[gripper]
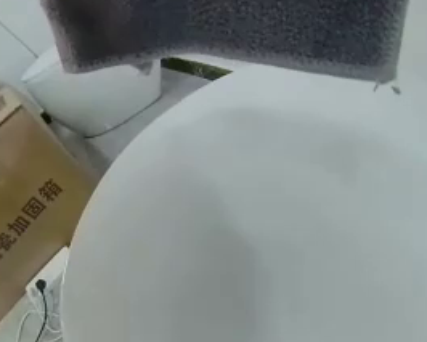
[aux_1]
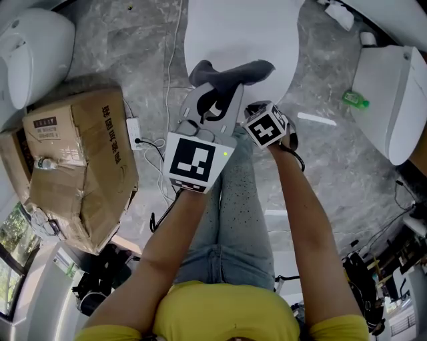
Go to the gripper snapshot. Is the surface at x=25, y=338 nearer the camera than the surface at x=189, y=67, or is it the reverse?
The surface at x=25, y=338.

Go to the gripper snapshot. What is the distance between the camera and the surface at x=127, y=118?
Approximately 118.7 centimeters.

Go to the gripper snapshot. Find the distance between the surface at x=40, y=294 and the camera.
Approximately 58.4 centimeters.

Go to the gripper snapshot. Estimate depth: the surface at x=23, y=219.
Approximately 57.3 centimeters.

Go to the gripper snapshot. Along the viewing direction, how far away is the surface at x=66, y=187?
Approximately 66.3 centimeters.

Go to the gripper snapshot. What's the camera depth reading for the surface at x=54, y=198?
Approximately 63.8 centimeters.

